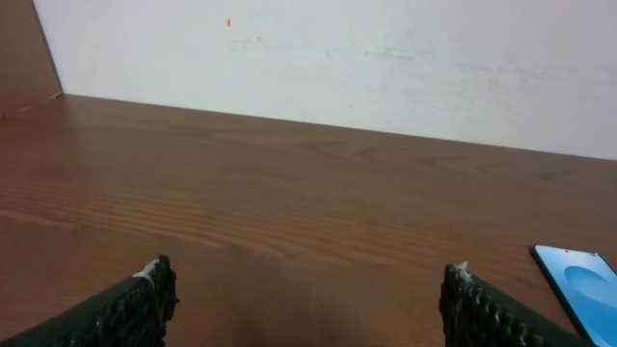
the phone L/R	right
